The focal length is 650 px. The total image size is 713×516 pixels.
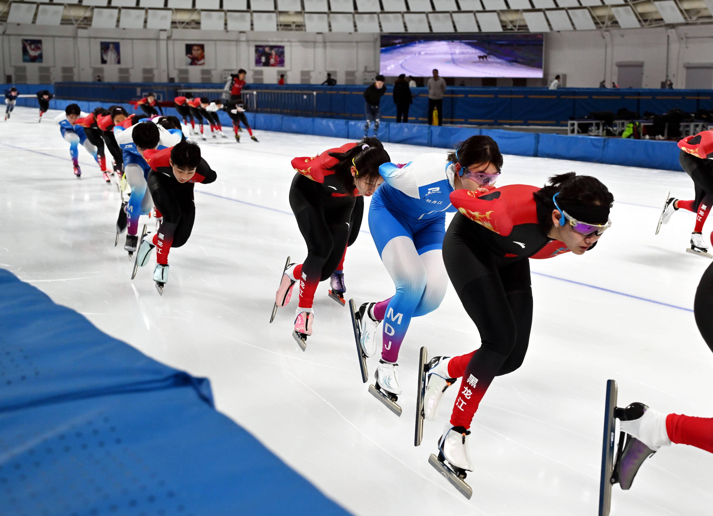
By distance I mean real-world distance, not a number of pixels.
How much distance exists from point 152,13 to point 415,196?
96.3 ft

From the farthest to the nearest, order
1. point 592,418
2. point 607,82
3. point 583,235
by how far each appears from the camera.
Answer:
point 607,82, point 592,418, point 583,235

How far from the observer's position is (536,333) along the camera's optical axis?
3703mm

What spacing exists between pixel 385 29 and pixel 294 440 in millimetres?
27916

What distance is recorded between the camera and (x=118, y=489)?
122cm

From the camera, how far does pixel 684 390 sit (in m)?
2.95

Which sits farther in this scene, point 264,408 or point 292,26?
point 292,26

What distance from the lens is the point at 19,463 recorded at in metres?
1.30

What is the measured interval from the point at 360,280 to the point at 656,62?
23714mm

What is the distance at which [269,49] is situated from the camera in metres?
30.2

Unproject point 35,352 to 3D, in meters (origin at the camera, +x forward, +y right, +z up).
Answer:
(1.80, -0.89, -0.26)

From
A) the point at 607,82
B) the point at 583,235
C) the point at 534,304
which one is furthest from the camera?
the point at 607,82

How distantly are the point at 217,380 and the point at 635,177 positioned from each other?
839 centimetres

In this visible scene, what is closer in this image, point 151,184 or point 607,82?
point 151,184

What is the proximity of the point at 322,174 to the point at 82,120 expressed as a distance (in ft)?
19.7

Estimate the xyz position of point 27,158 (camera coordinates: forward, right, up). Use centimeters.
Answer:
(1120, -569, 173)

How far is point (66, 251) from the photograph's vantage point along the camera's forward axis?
5.33m

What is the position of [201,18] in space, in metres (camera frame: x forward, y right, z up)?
(28.81, -6.88, 10.64)

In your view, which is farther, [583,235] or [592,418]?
[592,418]

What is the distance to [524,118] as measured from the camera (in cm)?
1808

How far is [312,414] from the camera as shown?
2.71m

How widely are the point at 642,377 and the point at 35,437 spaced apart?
2666 millimetres

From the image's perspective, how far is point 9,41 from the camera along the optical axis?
93.5 ft
